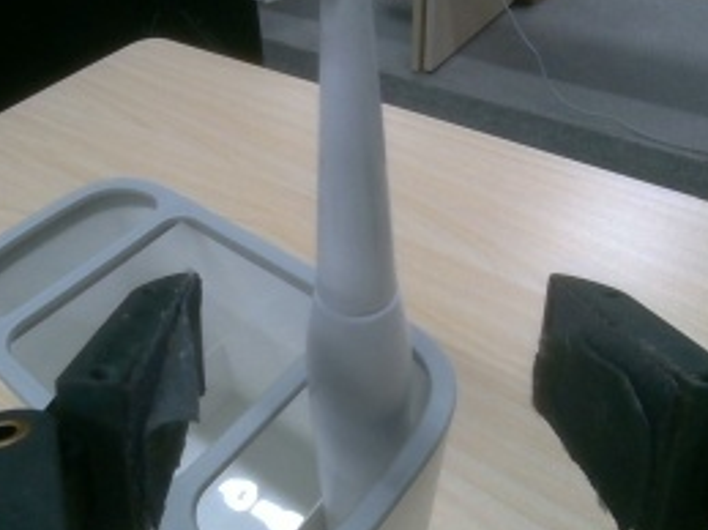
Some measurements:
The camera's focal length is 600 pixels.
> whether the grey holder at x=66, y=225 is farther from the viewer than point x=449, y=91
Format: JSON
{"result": false}
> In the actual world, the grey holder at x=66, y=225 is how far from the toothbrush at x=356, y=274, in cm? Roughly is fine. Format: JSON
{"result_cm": 14}
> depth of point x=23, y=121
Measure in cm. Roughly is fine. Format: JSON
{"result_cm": 45}
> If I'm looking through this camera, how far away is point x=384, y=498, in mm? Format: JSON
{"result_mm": 123}
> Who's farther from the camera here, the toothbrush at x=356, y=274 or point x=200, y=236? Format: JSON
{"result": "point x=200, y=236"}
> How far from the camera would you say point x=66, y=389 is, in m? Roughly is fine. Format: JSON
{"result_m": 0.06}
